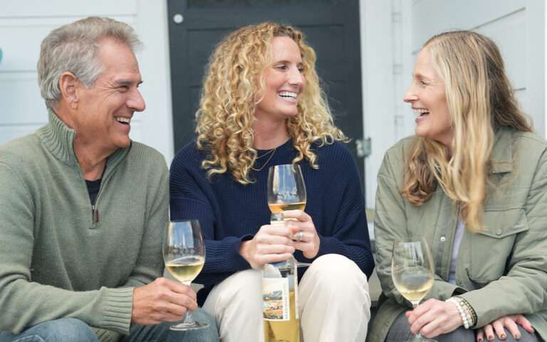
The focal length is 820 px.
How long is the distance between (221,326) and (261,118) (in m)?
0.83

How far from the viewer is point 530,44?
334 cm

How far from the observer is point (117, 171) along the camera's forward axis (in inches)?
107

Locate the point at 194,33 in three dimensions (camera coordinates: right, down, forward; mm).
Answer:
(-476, -830, 4992)

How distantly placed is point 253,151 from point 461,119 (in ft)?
2.45

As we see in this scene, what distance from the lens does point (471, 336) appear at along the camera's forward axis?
2.52 metres

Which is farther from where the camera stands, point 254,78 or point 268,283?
point 254,78

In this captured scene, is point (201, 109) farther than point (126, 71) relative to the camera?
Yes

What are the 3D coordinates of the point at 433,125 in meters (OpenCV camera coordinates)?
(0.54, -0.16, 2.79)

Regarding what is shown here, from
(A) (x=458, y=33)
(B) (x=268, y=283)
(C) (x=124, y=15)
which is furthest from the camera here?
(C) (x=124, y=15)

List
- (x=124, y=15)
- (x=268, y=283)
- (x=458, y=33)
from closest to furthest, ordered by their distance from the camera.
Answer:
(x=268, y=283) → (x=458, y=33) → (x=124, y=15)

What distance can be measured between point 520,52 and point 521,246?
3.76 ft

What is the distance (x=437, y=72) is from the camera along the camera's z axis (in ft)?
9.11

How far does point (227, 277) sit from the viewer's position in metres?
2.72

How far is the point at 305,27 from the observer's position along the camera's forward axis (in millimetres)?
5035

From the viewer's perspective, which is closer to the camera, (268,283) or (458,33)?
(268,283)

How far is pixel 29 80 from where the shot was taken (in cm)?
491

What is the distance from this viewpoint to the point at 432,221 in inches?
110

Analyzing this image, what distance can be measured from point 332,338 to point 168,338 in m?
0.50

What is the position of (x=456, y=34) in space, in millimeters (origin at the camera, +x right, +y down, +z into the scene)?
(626, -466, 2816)

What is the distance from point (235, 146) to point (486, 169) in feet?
2.92

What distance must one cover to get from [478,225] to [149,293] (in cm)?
110

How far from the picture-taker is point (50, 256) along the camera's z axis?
8.25ft
